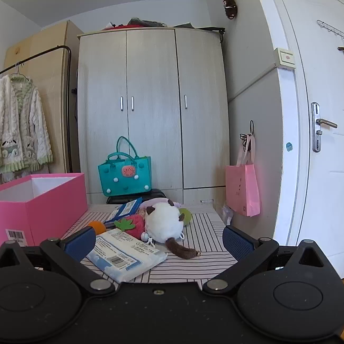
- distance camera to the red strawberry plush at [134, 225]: 14 in.
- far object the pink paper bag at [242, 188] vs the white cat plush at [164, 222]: The pink paper bag.
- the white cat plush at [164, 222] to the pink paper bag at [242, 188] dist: 30 in.
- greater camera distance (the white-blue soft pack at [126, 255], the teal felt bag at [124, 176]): The teal felt bag.
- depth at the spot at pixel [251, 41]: 33 in.
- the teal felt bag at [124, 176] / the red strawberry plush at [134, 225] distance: 31 in.
